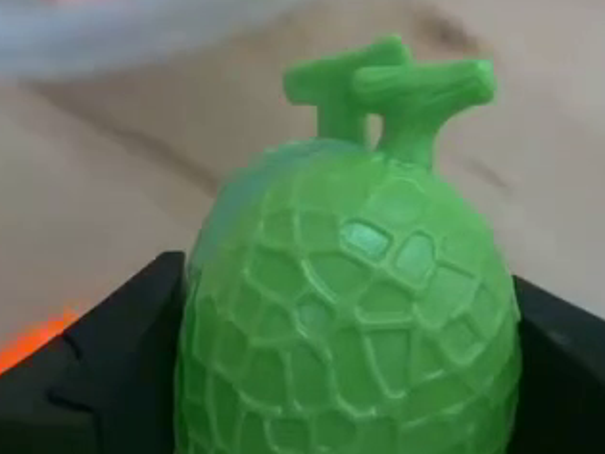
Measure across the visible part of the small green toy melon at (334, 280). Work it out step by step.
Actual size ≈ 4.1 cm
Edges: (191, 280), (509, 280)
Apparent size = 509 - 191 = 318 px
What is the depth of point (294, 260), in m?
0.074
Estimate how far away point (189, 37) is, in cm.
14.2
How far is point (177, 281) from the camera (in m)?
0.091
